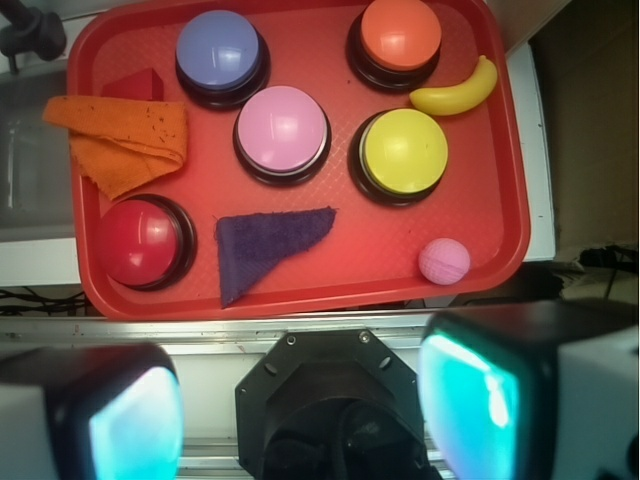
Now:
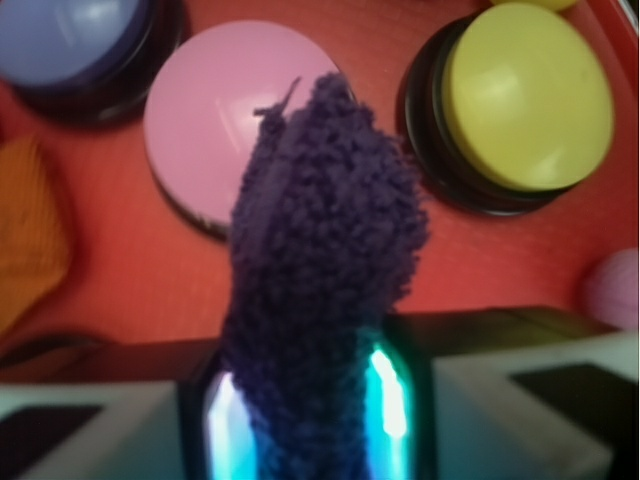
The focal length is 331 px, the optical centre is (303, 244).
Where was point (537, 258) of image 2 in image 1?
[402, 234]
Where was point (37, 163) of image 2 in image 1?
[184, 116]
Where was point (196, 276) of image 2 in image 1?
[235, 190]
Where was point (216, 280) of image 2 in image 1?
[243, 195]
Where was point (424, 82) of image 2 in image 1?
[360, 133]
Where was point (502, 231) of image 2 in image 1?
[387, 215]
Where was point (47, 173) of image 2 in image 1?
[186, 122]
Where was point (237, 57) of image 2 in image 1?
[284, 101]
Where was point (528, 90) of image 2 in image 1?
[396, 146]
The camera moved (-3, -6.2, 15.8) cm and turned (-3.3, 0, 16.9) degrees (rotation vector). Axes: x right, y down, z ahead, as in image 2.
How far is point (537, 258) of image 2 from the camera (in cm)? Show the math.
Same point in image 1: (402, 234)
Lens distortion: too large to triangulate
Depth by eye ~ 15.6 cm
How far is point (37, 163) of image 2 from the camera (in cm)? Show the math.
Same point in image 1: (184, 116)
Lens distortion: too large to triangulate
Depth by eye ~ 12.3 cm
